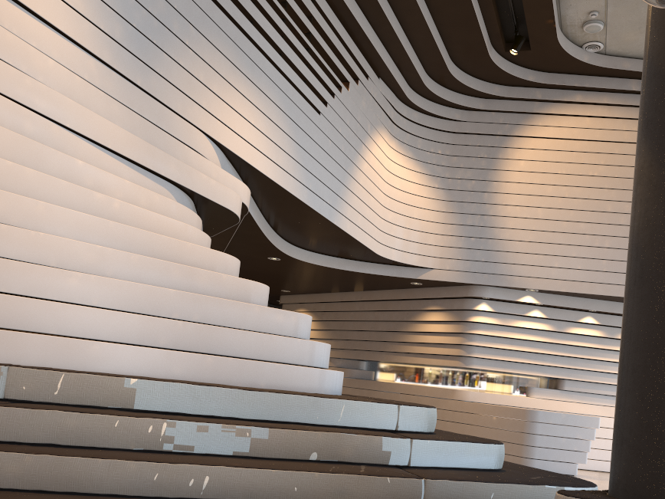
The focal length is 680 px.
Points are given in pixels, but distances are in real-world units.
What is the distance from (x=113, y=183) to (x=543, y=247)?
7.43m

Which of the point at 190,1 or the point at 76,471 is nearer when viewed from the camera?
the point at 76,471

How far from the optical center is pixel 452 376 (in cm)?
1139

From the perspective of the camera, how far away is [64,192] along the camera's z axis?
397 centimetres

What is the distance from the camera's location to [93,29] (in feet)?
14.6

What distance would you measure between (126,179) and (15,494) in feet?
7.98

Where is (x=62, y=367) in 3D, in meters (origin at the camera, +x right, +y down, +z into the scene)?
(-1.38, 0.60, 3.42)

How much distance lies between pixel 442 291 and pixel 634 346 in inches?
339

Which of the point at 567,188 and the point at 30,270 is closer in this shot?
the point at 30,270

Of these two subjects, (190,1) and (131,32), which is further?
(190,1)

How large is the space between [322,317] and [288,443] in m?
9.96

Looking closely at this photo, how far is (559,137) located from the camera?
34.5 ft

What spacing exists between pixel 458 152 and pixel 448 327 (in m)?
2.77

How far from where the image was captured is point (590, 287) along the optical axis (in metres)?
10.0

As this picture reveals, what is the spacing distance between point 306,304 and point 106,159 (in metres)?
9.60

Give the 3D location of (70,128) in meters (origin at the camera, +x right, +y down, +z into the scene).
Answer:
(-1.59, -0.72, 4.23)

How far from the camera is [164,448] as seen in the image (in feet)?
10.7

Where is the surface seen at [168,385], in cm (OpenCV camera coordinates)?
(-86, 71, 350)

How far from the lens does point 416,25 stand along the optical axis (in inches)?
353

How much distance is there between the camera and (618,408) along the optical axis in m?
2.37

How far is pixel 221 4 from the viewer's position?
19.2 ft

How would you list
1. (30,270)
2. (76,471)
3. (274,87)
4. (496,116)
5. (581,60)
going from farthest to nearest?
(496,116) → (581,60) → (274,87) → (30,270) → (76,471)

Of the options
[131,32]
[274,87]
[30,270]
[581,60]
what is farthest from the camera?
[581,60]
